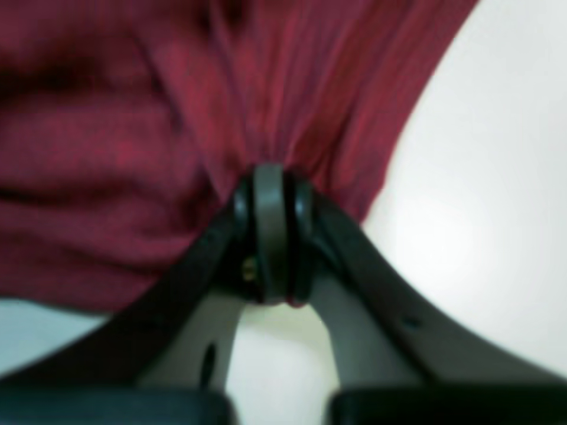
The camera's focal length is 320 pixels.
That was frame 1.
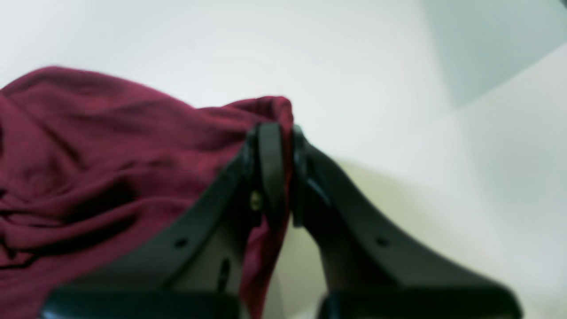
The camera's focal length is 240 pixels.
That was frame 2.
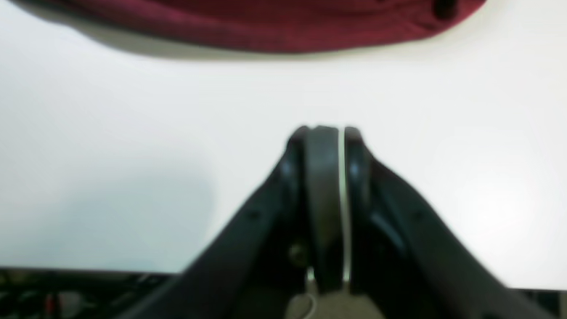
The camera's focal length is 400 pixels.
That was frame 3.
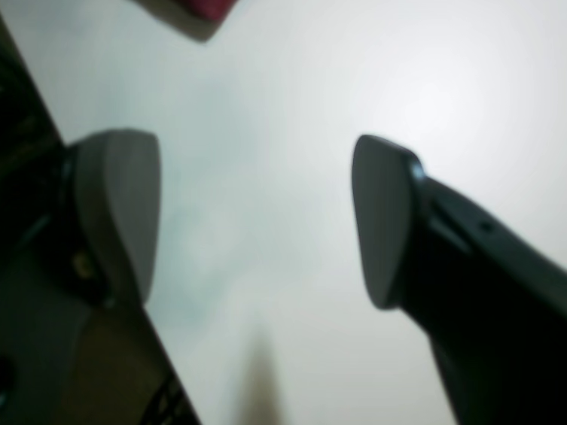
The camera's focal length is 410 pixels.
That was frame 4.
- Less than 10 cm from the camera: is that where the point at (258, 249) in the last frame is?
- no
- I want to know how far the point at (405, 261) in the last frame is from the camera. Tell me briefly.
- Roughly 8.3 cm from the viewpoint.
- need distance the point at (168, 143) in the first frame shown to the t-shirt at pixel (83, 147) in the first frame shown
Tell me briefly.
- Somewhere around 3.3 cm.
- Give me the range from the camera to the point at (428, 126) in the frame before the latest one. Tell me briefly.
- About 17.5 cm.
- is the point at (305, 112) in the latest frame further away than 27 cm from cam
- no
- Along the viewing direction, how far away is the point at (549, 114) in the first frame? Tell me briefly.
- Looks like 15.8 cm.
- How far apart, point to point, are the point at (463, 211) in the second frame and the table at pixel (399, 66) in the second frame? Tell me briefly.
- Estimated: 12.6 cm.
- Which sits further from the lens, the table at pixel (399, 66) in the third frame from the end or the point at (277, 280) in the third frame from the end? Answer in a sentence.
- I think the table at pixel (399, 66) in the third frame from the end.
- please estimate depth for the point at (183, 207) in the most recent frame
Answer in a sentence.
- Its depth is about 19.3 cm.
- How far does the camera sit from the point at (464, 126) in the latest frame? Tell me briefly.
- Looks like 20.4 cm.
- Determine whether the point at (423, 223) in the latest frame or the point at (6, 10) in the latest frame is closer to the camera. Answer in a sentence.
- The point at (423, 223) in the latest frame is closest.
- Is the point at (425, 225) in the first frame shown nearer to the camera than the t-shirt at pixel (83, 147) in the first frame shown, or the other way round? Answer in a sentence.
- It looks like the t-shirt at pixel (83, 147) in the first frame shown is nearer.
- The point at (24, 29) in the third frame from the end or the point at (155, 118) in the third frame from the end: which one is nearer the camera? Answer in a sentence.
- The closer one is the point at (155, 118) in the third frame from the end.
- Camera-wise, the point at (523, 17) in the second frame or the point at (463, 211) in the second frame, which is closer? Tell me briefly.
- Going with the point at (463, 211) in the second frame.
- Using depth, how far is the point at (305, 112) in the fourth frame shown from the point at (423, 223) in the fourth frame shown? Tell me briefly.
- Approximately 14.0 cm.
